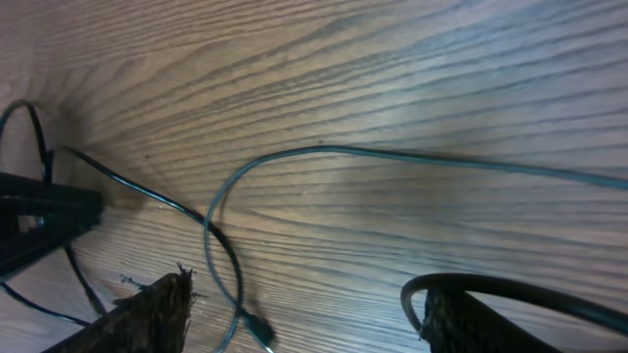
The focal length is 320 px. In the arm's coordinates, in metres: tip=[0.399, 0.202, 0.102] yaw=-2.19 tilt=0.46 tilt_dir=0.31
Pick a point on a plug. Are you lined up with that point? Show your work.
Plug: at (258, 327)
Where the gripper would land: (378, 206)
Gap right in the picture ≈ -0.087 m
Gap up in the picture ≈ -0.104 m
Picture right, in the arm's axes = (cos(yaw), sin(yaw)) = (cos(-2.19), sin(-2.19)) = (-0.580, -0.814)
Picture up, in the arm's axes = (-sin(yaw), cos(yaw)) = (0.814, -0.580)
Move = gap right * picture right + gap up * picture up = -0.087 * (-0.580, -0.814) + (-0.104) * (0.814, -0.580) = (-0.034, 0.131) m
Goal = tip + move = (0.399, 0.202) + (-0.034, 0.131) = (0.365, 0.333) m
Length of the move = sqrt((-0.034)^2 + 0.131^2) = 0.135 m
Lined up (within 0.02 m)? 0.135 >= 0.02, so no
